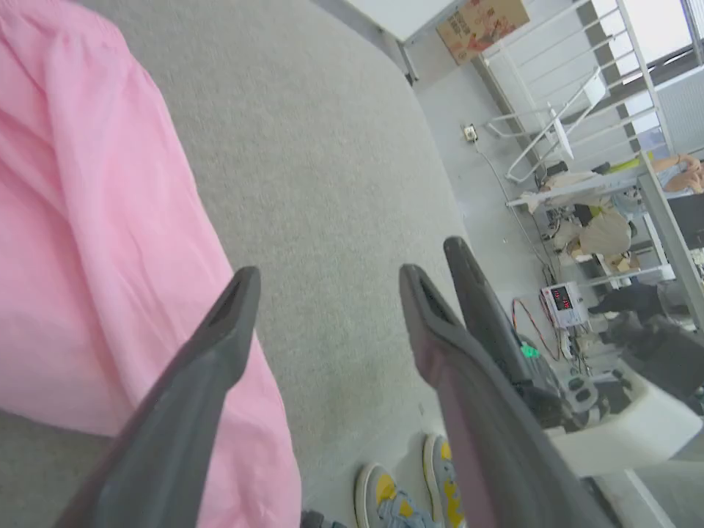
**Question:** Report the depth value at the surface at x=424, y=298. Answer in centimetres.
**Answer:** Approx. 10.2 cm

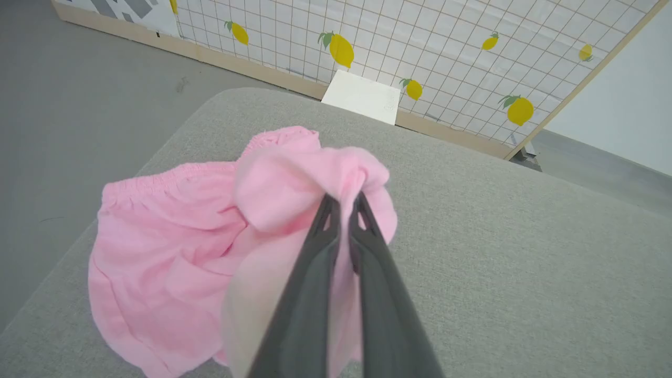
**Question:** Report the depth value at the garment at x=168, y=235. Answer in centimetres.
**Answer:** Approx. 21.2 cm

